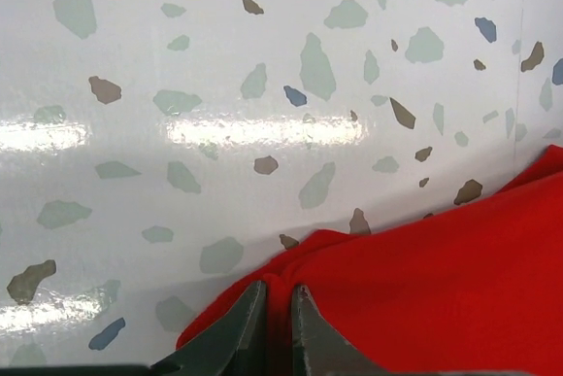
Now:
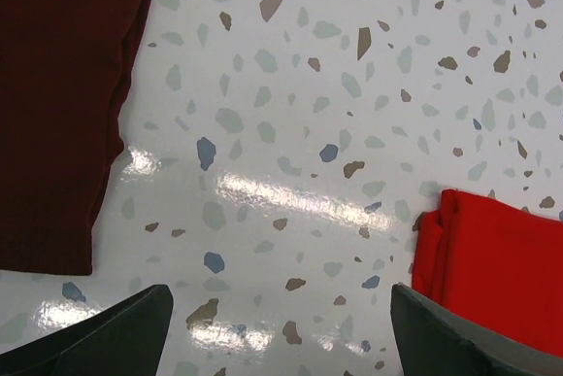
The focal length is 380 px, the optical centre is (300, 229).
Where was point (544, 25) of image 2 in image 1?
out of view
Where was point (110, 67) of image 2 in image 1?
out of view
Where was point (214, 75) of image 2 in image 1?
out of view
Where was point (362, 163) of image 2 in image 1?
[50, 264]
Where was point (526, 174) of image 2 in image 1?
[420, 156]
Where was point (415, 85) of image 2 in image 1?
[124, 58]
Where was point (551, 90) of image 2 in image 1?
out of view
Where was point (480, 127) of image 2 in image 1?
[303, 100]
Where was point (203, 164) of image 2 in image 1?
out of view
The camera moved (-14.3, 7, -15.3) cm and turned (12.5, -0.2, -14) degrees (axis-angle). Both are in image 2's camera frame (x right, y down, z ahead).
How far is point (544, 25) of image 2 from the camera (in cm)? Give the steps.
Same point in image 1: out of view, so can't triangulate
Depth by eye ~ 34.3 cm
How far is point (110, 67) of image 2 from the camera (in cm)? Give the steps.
Same point in image 1: out of view, so can't triangulate
Depth by eye ~ 21.3 cm
